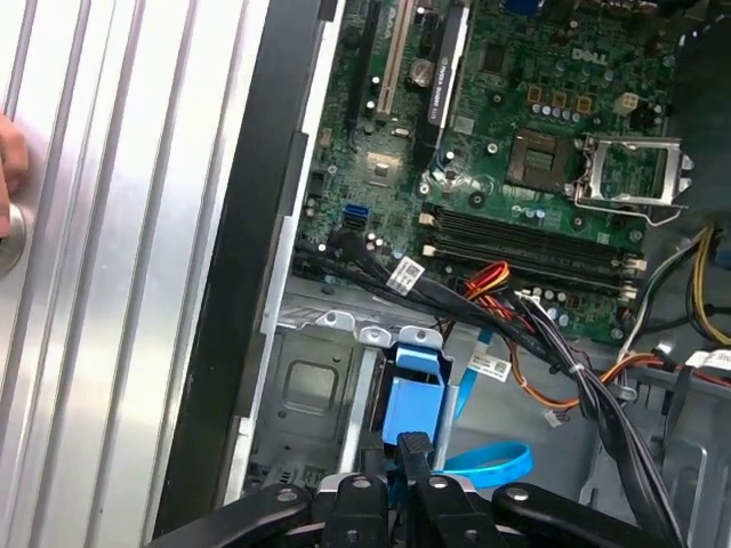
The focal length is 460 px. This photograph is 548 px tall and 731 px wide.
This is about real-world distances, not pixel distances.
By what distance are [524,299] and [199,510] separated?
225 millimetres

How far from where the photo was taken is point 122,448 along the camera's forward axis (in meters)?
0.334

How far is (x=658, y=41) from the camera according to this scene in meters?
0.329

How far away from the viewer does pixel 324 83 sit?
0.566 feet

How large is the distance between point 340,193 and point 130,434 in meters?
0.236

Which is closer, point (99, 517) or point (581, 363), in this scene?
point (581, 363)

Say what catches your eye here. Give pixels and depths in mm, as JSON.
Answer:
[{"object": "disk", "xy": [411, 394], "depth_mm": 181}]

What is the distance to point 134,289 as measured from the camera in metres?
0.336

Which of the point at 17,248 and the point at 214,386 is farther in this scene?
the point at 17,248

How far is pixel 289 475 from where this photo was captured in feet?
1.011

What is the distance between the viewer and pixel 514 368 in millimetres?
305

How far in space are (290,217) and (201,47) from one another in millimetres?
248

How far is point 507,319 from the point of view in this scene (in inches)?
10.70

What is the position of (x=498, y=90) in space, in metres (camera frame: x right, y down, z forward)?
(0.099, -0.137, 0.328)

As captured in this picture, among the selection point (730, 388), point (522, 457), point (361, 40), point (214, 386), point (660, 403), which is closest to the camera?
point (214, 386)

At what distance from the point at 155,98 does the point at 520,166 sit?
275 mm

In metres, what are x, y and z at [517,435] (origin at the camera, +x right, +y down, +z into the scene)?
(0.116, 0.117, 0.337)

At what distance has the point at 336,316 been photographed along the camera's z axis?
17.9cm
